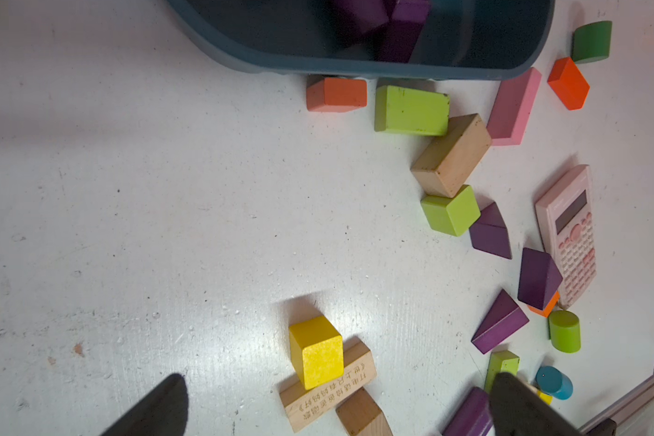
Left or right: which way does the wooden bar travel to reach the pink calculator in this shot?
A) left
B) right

B) right

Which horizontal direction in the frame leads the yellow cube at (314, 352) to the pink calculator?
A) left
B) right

B) right

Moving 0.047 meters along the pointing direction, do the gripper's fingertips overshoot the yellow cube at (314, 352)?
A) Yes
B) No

B) No

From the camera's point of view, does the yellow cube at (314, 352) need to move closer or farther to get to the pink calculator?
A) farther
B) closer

A) farther

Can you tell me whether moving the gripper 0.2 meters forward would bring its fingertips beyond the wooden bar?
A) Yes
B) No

A) Yes

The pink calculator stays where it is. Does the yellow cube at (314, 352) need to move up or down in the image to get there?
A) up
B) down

A) up

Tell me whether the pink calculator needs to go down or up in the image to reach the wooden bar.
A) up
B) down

B) down

